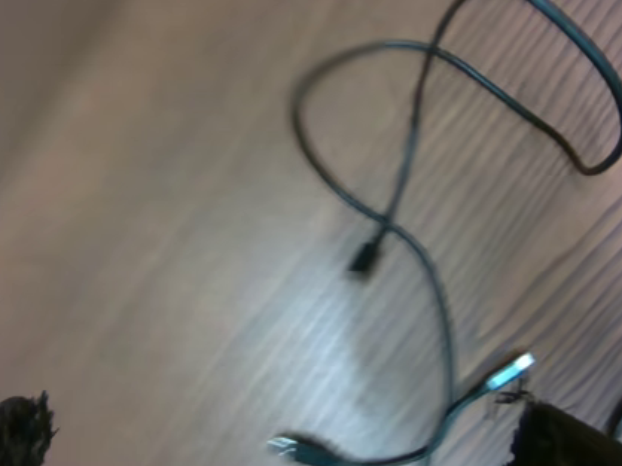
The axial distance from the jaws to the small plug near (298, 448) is 0.16 metres.
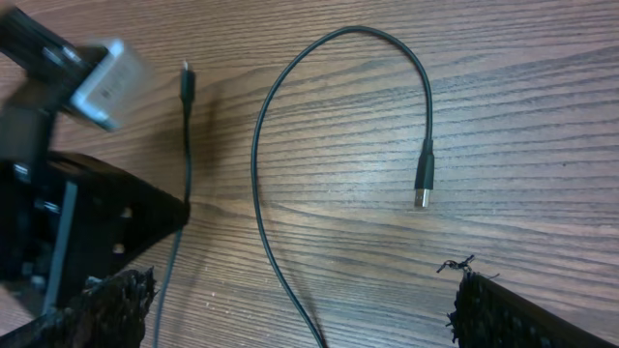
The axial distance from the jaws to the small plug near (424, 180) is 0.13 metres.
